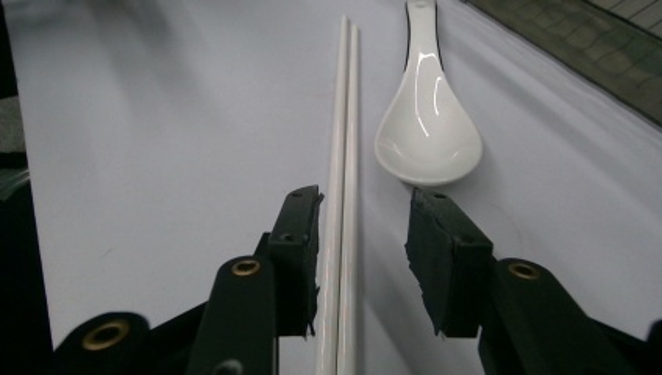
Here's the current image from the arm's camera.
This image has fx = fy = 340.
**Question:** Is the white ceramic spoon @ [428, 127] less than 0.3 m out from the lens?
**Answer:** yes

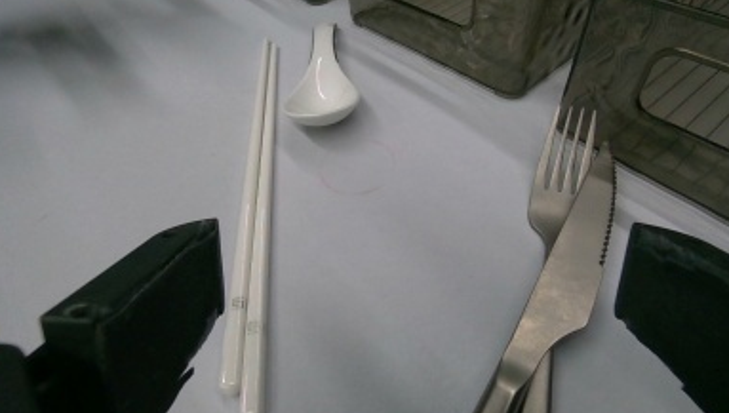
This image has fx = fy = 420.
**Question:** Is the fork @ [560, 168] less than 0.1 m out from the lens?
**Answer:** no

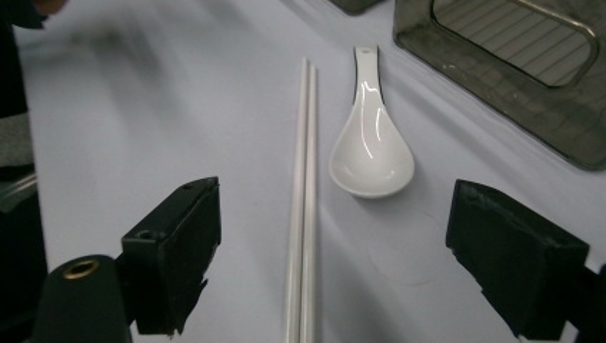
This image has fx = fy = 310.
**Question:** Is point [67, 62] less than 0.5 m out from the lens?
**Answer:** yes

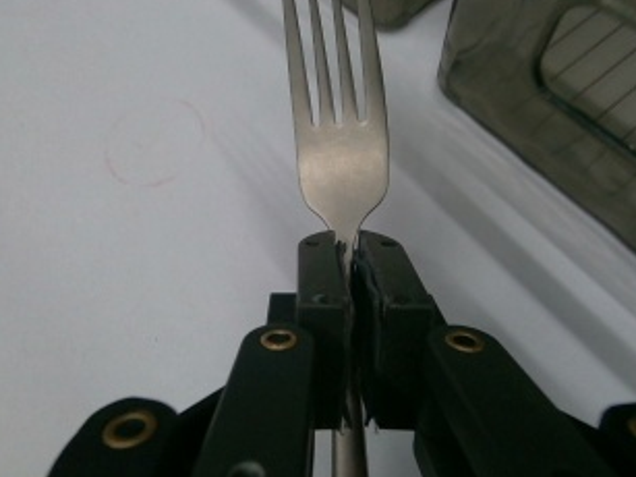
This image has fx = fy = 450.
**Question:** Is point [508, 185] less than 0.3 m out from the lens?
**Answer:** yes

